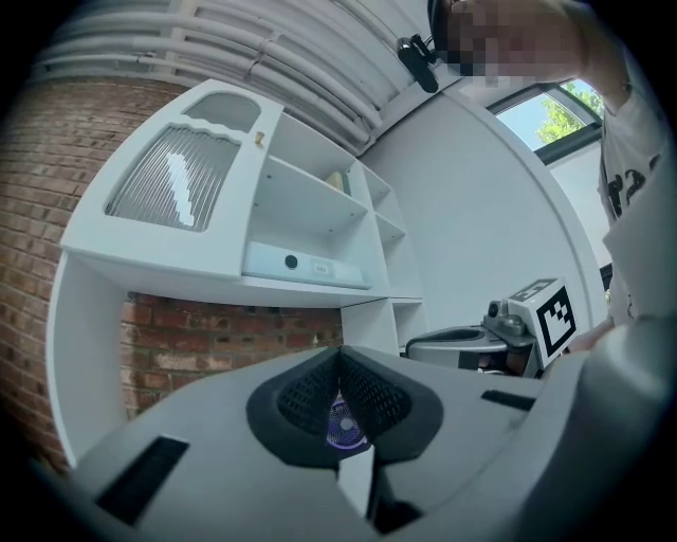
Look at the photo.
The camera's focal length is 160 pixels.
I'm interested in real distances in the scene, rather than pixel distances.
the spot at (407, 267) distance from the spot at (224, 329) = 33.0 inches.
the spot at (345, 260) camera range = 25.7 inches.
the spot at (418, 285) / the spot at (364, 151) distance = 54.2 inches.
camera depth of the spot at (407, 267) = 31.4 inches.
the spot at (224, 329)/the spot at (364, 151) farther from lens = The spot at (364, 151).
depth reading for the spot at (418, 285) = 29.3 inches.
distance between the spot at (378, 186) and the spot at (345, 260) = 22.4 inches.
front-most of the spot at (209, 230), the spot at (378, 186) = The spot at (209, 230).
